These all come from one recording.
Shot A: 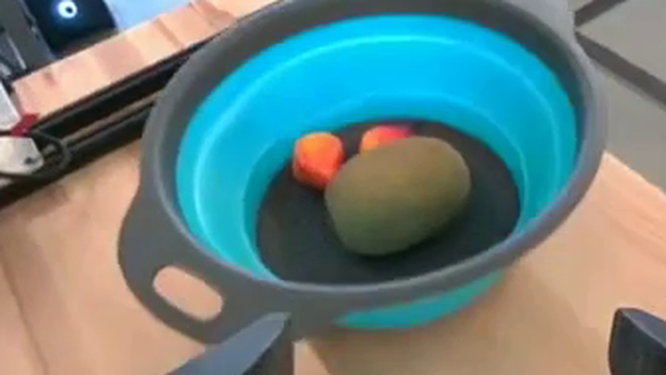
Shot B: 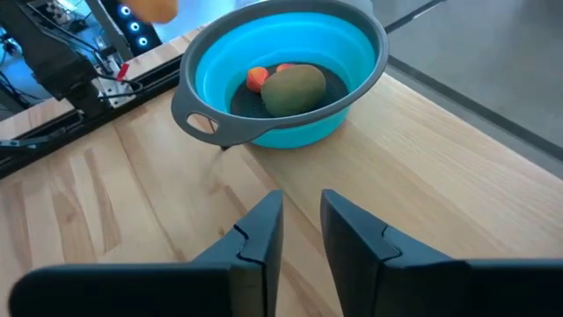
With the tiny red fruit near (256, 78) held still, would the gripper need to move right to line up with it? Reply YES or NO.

NO

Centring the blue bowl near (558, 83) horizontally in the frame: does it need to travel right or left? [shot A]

left

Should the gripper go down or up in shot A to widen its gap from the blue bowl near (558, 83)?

down

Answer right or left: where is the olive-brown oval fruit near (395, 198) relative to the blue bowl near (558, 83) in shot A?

left

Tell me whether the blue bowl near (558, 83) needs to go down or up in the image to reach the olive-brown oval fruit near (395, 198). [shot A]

down

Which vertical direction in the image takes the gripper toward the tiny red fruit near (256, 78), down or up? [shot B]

up

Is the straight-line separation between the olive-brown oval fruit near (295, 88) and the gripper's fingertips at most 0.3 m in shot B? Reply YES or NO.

YES

